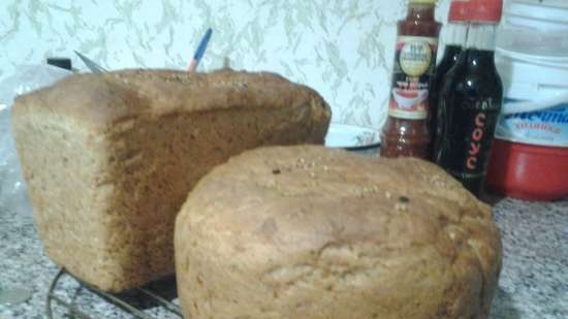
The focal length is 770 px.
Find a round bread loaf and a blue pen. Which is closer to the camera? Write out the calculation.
Round bread loaf: pixel (333, 240), depth: about 46.3 cm
Blue pen: pixel (200, 51), depth: about 81.2 cm
Compare the depths: 46.3 < 81.2
Closer to the camera: round bread loaf
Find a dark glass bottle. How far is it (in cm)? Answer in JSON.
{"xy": [470, 109], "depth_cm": 70.2}
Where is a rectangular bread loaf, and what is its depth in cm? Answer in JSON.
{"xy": [143, 157], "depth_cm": 53.2}
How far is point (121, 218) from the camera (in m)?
0.532
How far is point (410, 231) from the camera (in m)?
0.469
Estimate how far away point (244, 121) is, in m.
0.573
